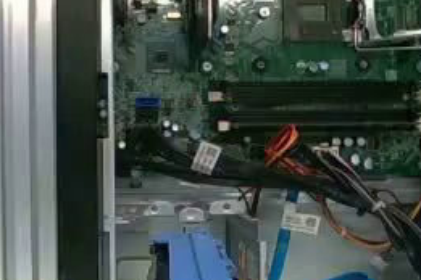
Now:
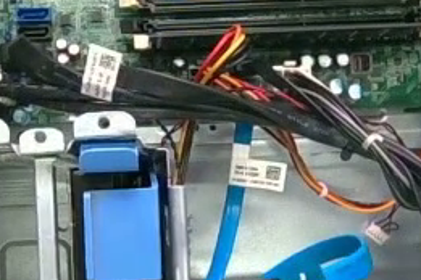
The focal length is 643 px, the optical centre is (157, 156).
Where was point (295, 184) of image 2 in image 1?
[325, 227]
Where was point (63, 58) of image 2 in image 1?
[167, 133]
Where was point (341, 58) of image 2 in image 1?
[359, 140]
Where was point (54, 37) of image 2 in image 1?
[160, 117]
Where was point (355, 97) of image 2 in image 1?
[368, 167]
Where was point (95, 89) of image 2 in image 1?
[201, 167]
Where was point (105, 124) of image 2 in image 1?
[226, 206]
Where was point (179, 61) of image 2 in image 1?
[248, 138]
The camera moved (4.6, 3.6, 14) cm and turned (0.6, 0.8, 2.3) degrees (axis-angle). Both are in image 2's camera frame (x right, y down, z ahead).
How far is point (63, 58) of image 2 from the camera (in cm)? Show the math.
Same point in image 1: (167, 133)
Lens distortion: small
Without the rotation = (167, 133) rotated by (-0.6, -0.8, -2.3) degrees = (157, 140)
Parallax in x = 157 − 63 = 94 px
Pixels from centre = 157 − 157 = 0 px
Depth = (focal length × move right − pixels from centre × move ahead) / parallax = (643 × 4.6 − 0 × 14) / 94 = (2957.8 − 0) / 94 = 2957.8 / 94 = 31.5 cm
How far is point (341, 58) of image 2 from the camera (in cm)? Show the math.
Same point in image 1: (359, 140)
Lens distortion: small
Without the rotation = (359, 140) rotated by (-0.6, -0.8, -2.3) degrees = (348, 139)
Parallax in y = 139 − 58 = 81 px
Pixels from centre = 139 − 156 = -17 px
Depth = (focal length × move down − pixels from centre × move ahead) / parallax = (643 × 3.6 − (-17) × 14) / 81 = (2314.8 − (-238)) / 81 = 2552.8 / 81 = 31.5 cm
